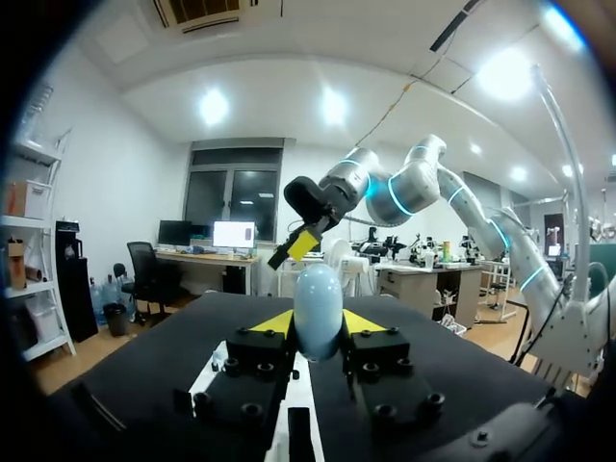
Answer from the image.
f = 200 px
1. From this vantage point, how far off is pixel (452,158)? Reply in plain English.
About 2.61m from the camera.
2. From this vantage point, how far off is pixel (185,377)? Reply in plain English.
About 0.18m from the camera.
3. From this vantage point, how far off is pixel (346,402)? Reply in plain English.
About 0.18m from the camera.
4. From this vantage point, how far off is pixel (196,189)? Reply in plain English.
About 2.77m from the camera.
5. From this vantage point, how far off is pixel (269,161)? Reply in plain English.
About 2.86m from the camera.
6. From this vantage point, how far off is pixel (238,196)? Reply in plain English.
About 2.82m from the camera.
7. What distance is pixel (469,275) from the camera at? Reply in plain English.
Approximately 1.49m.
